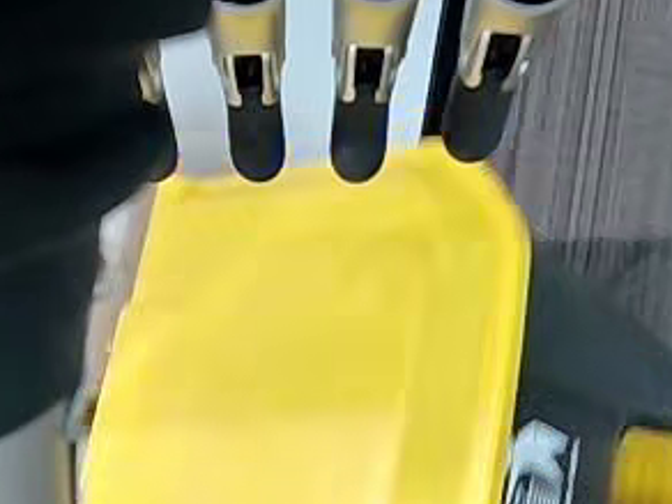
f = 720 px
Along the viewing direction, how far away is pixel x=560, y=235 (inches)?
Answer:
approx. 30.6 in
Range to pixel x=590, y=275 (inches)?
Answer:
approx. 29.5 in
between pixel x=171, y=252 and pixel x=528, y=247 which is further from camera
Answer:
pixel x=171, y=252
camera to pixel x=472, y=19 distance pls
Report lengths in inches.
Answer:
approx. 5.4 in
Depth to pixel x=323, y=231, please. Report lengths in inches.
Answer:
approx. 16.5 in
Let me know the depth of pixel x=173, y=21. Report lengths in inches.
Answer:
approx. 2.6 in
